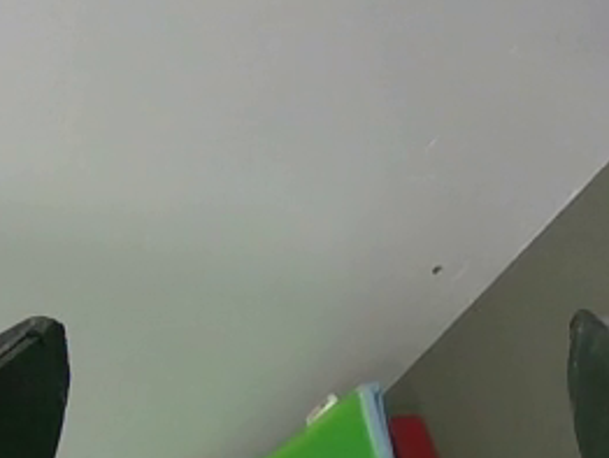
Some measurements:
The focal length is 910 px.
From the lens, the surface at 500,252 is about 22.4 inches away.
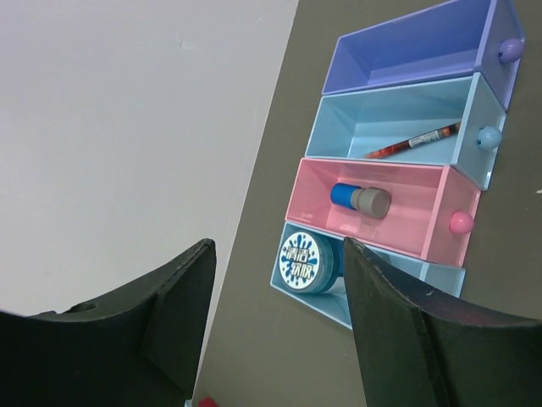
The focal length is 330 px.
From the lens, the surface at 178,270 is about 4.1 inches away.
